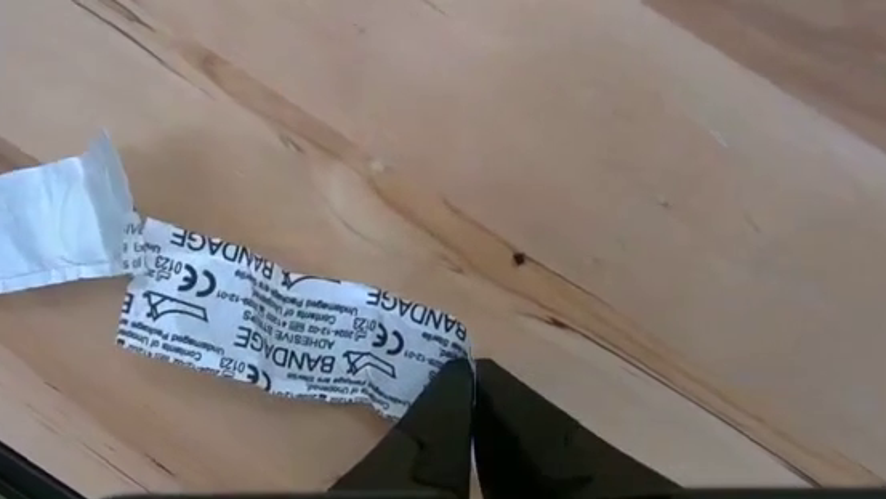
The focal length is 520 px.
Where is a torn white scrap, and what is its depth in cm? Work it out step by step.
Location: (26, 225)
Opposite edges: (11, 171), (43, 284)
Apparent span = √((43 − 11)² + (284 − 171)²) = 117 px
True span ≈ 2.6 cm
Depth = focal length × true span / apparent span = 520 × 2.6 / 117 = 11.6 cm
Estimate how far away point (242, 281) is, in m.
0.11
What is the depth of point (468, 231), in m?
0.10
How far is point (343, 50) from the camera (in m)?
0.09
